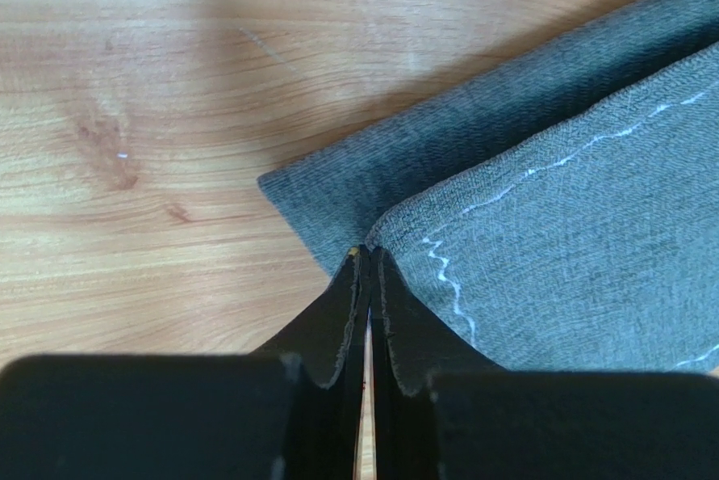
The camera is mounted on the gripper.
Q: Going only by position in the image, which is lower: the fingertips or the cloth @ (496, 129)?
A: the fingertips
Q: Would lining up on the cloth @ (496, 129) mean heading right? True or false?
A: true
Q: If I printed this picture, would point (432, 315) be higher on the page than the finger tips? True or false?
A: false
